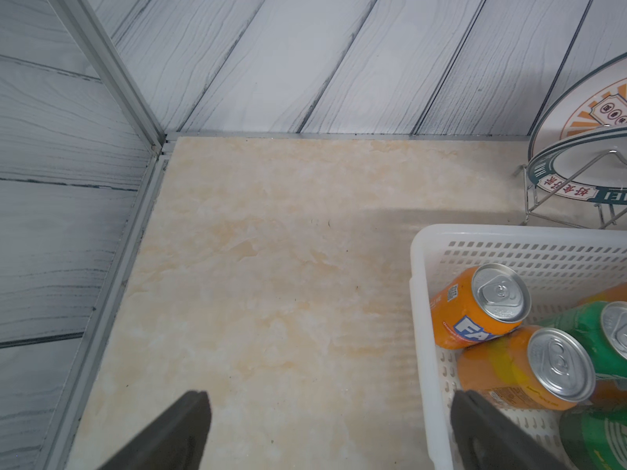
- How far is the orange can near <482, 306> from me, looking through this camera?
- 0.233 m
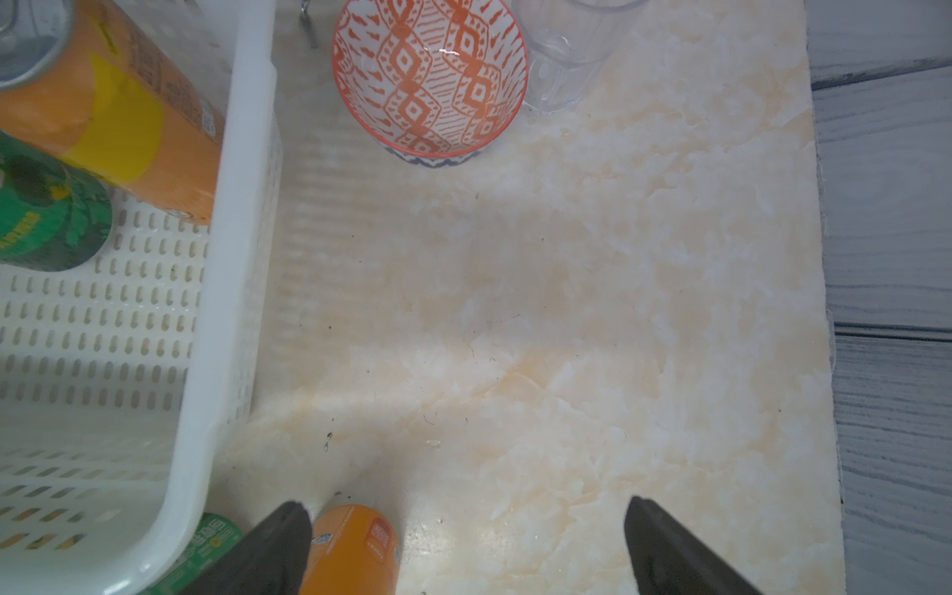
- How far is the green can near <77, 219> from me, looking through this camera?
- 0.193 m
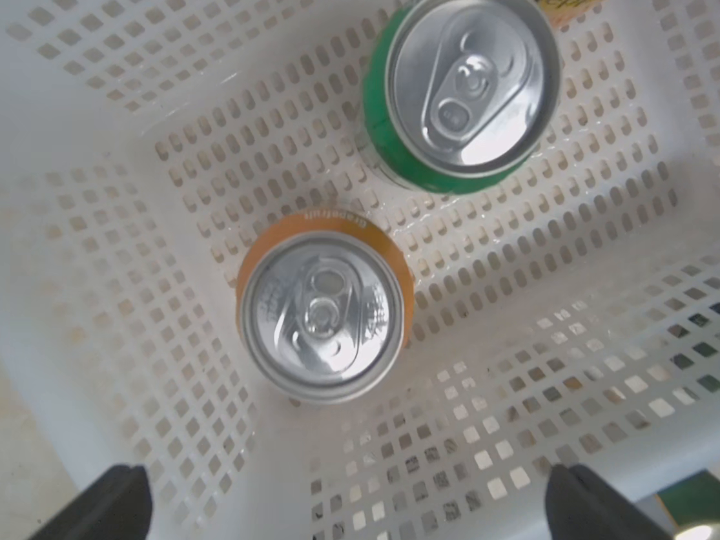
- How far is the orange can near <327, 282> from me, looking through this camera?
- 0.141 m
